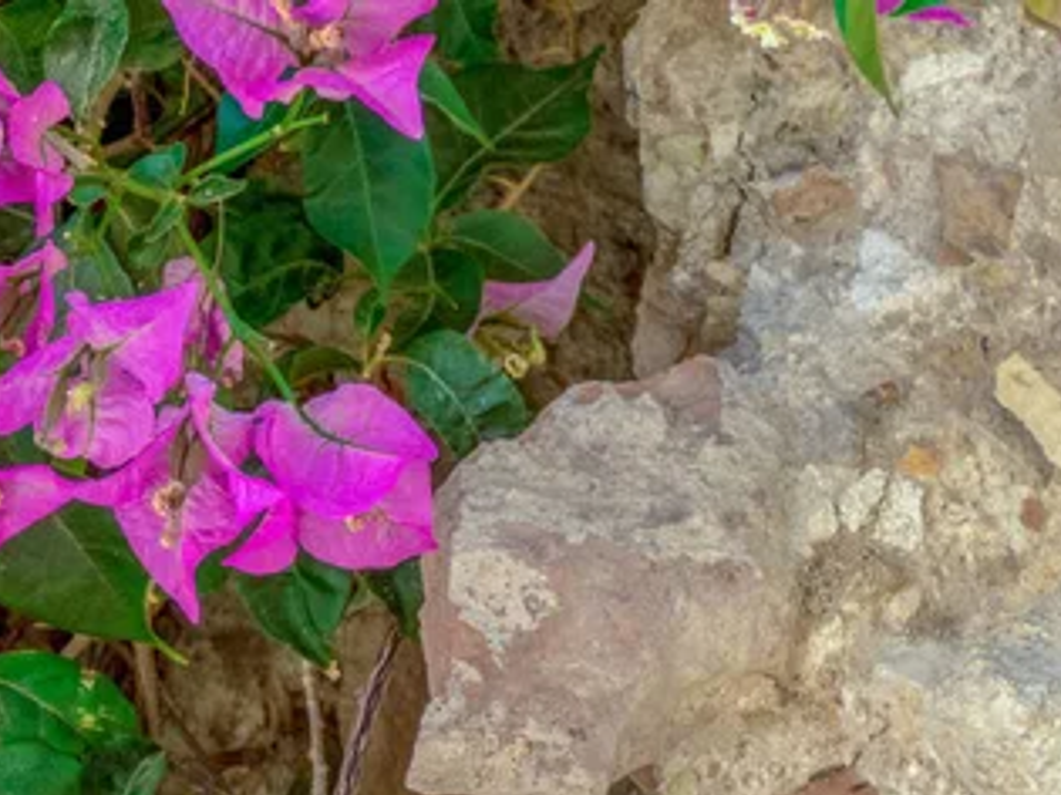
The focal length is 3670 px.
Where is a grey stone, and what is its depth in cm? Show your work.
Location: (597, 591)
Edges: (466, 793), (729, 389)
Size in the image = √((729 - 466)² + (793 - 389)²) = 482 px
Physical size ≈ 8.0 cm
Depth = focal length · physical size / size in the image = 3670 · 8.0 / 482 = 60.9 cm
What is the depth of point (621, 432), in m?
0.626
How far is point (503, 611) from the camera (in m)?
0.606
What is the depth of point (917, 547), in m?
0.607
